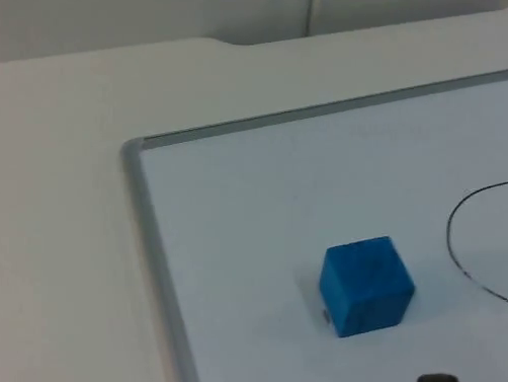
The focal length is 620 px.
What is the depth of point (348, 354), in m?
0.453
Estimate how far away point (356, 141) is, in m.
0.601
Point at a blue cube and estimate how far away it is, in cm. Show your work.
Pixel: (367, 286)
Edge pixels: (356, 242), (377, 330)
Apparent span = √((377 − 356)² + (330 − 242)²) = 90 px
Physical span ≈ 6.8 cm
Distance from the camera = focal length × physical span / apparent span = 620 × 6.8 / 90 = 46.8 cm
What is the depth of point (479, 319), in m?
0.474
